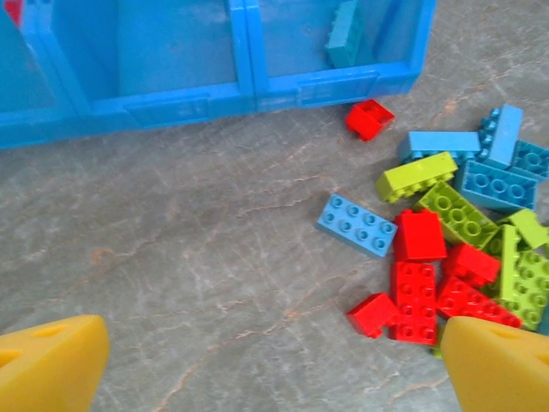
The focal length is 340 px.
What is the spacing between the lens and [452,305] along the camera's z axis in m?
0.273

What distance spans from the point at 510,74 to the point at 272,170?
28.7cm

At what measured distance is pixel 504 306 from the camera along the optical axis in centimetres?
28.2

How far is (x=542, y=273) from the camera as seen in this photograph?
29.1cm

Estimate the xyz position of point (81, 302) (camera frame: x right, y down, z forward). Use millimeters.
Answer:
(-165, 84, 292)

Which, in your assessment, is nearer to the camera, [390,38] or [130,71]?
[390,38]

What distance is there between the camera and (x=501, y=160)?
301 millimetres

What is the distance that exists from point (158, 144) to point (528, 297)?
1.200ft

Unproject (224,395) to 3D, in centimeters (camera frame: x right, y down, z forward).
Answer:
(-3.7, 15.2, 27.0)

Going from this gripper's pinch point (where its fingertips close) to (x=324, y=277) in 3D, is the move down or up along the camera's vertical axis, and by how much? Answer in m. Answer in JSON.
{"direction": "down", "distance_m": 0.028}

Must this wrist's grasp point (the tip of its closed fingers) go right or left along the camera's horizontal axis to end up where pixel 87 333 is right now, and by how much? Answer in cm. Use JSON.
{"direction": "left", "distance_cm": 4.7}

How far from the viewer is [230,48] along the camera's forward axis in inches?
14.63

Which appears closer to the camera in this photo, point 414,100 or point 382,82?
point 382,82

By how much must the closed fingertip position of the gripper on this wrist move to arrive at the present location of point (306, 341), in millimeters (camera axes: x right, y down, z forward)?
(29, 78, 189)

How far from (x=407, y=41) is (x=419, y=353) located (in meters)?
0.268

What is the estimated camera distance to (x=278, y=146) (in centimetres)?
33.9

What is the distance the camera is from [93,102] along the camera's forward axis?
0.290 meters

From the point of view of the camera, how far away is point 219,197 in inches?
12.69

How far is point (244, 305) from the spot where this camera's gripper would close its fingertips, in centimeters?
20.6

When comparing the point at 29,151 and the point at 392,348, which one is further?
the point at 29,151

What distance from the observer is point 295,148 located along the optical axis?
0.339 meters

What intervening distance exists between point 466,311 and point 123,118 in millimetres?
333

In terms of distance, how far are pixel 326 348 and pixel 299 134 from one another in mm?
203

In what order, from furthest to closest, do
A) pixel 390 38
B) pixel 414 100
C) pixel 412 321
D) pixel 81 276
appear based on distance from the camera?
pixel 414 100, pixel 390 38, pixel 81 276, pixel 412 321

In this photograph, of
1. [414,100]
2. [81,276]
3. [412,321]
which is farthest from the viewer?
[414,100]

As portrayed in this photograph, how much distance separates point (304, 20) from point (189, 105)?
18.9 centimetres

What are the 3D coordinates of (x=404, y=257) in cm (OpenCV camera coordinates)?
(11.2, 4.3, 28.1)
